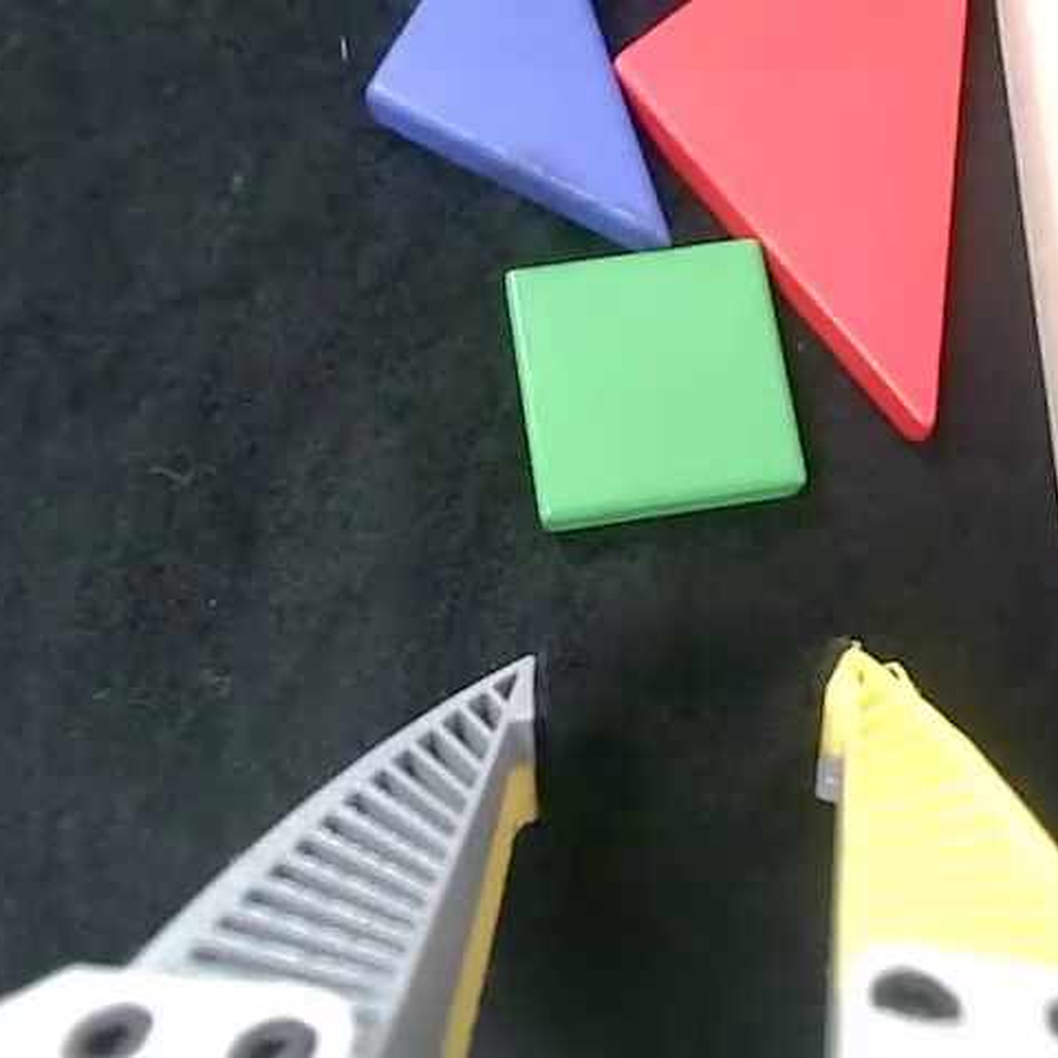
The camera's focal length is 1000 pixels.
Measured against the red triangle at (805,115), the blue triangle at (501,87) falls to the left in the image.
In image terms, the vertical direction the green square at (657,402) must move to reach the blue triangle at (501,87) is up.
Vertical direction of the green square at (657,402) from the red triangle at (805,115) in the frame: down
